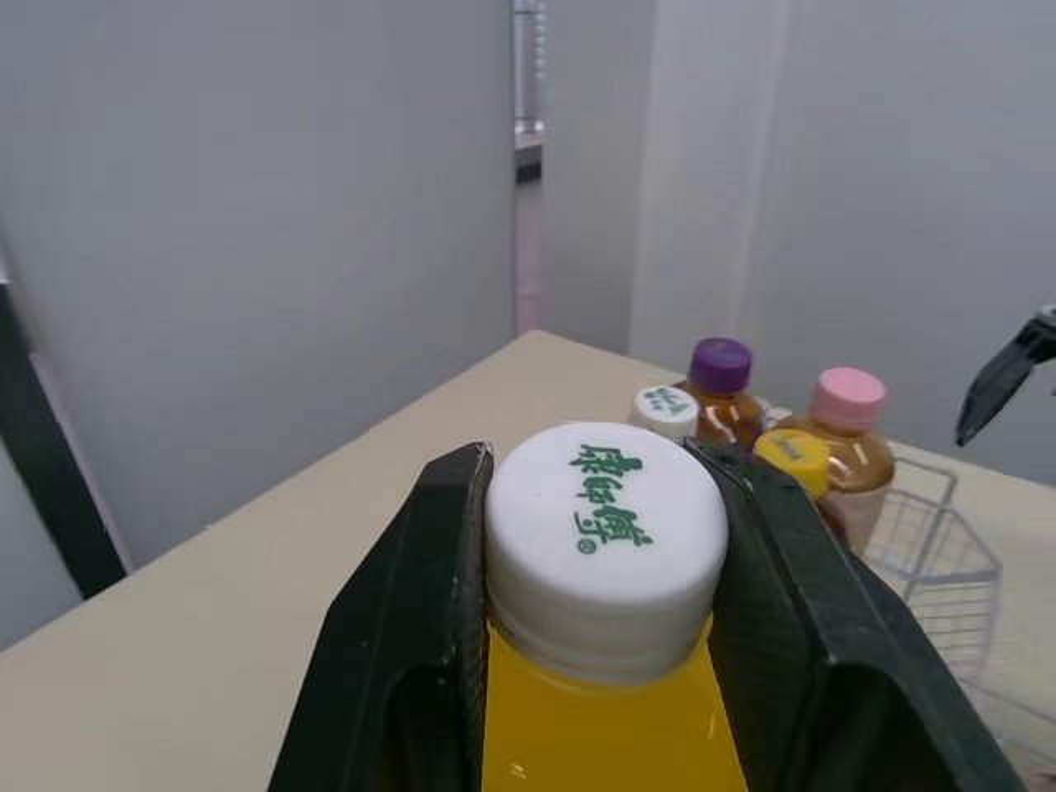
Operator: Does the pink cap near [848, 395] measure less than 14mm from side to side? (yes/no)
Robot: No.
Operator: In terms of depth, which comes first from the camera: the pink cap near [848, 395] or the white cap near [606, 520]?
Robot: The white cap.
